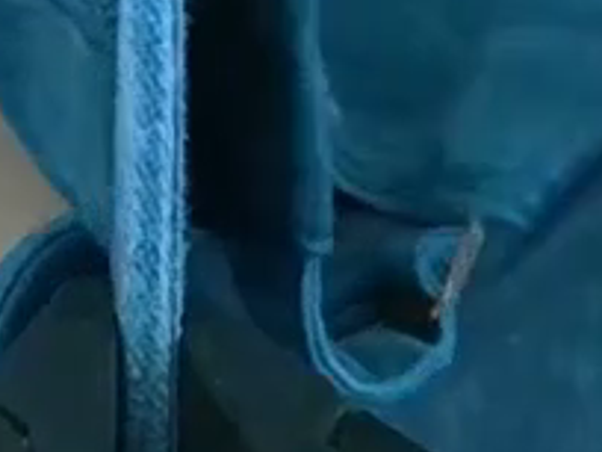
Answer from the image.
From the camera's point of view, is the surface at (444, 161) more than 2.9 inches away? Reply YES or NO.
YES
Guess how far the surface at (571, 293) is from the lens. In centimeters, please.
18.6 centimeters
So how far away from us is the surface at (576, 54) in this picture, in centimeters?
18.0 centimeters
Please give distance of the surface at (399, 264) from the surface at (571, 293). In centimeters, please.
3.5 centimeters
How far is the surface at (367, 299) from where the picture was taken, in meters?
0.169 meters
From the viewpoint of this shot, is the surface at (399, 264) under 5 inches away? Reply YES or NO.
NO
